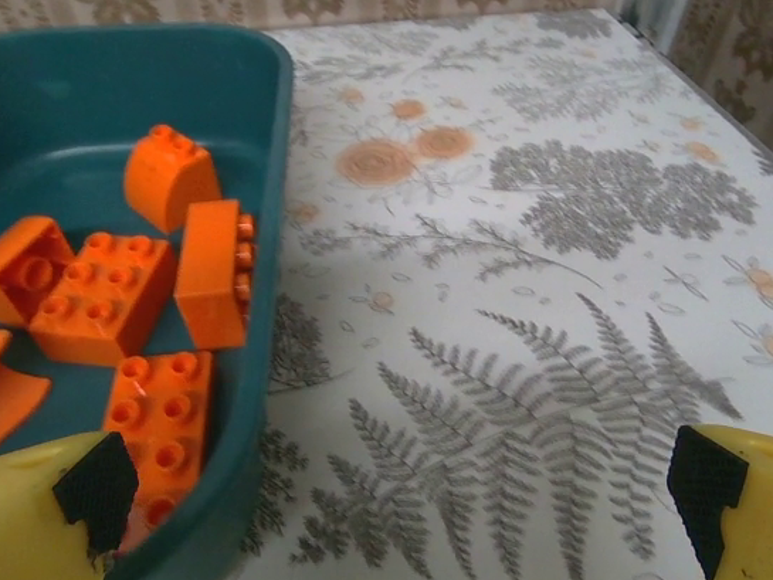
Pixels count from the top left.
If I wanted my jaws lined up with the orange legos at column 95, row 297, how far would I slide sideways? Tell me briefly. Probably 108mm left.
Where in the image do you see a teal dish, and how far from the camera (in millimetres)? column 81, row 91, 268mm
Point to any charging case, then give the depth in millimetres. I don't see the charging case anywhere in the frame.
